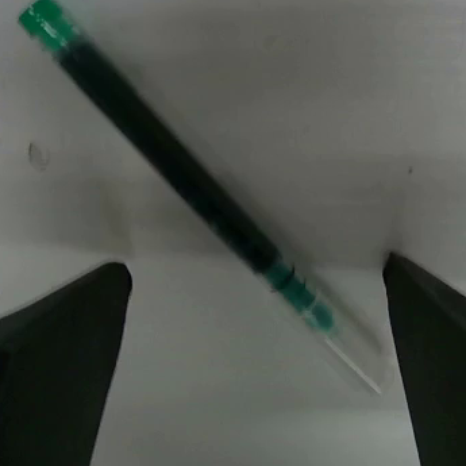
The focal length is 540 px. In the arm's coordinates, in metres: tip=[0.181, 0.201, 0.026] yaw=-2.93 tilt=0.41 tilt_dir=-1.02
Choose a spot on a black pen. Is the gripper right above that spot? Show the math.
Black pen: at (178, 177)
Where the gripper would land: (256, 268)
Gap right in the image ≈ -0.020 m
Gap up in the image ≈ 0.028 m
Image right, in the arm's axes = (cos(yaw), sin(yaw)) = (cos(-2.93), sin(-2.93)) = (-0.978, -0.210)
Image up, in the arm's axes = (-sin(yaw), cos(yaw)) = (0.210, -0.978)
Move = gap right × image right + gap up × image up = -0.020 × (-0.978, -0.210) + 0.028 × (0.210, -0.978) = (0.025, -0.023) m
New position = tip + move = (0.181, 0.201) + (0.025, -0.023) = (0.206, 0.178) m
Length of the move = √(0.025² + (-0.023)²) = 0.034 m
Lined up (within 0.02 m)? 0.034 ≥ 0.02, so no
